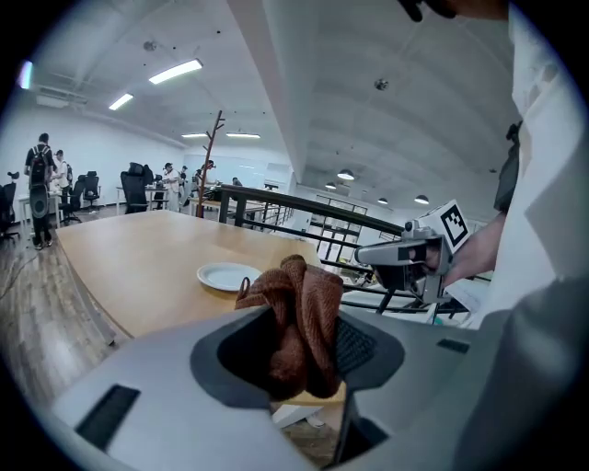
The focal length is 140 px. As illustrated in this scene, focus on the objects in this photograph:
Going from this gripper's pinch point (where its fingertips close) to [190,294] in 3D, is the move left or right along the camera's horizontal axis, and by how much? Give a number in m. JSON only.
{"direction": "left", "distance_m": 0.234}

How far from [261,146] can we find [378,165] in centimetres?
426.1

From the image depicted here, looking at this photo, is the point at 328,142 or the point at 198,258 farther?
the point at 328,142

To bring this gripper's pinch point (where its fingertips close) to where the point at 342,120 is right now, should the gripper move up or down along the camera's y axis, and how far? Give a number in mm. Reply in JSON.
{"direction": "up", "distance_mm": 3038}

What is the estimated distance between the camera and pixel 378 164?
4.129 m

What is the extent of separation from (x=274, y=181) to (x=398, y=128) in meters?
4.269

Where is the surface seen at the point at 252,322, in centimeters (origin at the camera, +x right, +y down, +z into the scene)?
(-2.3, 4.7, 6.7)

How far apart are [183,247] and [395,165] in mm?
5689

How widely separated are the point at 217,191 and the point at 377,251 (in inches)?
87.60

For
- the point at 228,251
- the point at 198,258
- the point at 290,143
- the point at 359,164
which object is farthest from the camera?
the point at 359,164

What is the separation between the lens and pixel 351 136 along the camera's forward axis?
3353mm

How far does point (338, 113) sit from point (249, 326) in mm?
4175

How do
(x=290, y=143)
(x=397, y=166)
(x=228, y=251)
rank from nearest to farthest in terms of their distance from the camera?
(x=228, y=251) < (x=290, y=143) < (x=397, y=166)

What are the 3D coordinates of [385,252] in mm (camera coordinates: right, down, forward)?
(143, 26, 195)

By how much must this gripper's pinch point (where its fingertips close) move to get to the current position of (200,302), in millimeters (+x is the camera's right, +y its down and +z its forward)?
(-205, 85, 131)

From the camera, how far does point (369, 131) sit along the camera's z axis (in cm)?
290.7

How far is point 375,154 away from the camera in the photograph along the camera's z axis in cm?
370.0

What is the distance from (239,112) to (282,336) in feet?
17.774

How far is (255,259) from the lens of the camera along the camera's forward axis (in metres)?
0.495

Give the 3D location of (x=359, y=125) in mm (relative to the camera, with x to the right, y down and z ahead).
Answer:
(1684, -2872, 2846)

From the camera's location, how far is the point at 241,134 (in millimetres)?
3934

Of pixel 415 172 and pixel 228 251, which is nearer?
pixel 228 251

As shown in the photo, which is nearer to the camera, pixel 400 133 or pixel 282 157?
pixel 400 133

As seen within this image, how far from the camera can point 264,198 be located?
35.38 inches

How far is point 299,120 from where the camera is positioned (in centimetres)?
226.6

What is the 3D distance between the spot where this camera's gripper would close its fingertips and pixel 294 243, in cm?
68.7

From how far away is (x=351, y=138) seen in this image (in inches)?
134.89
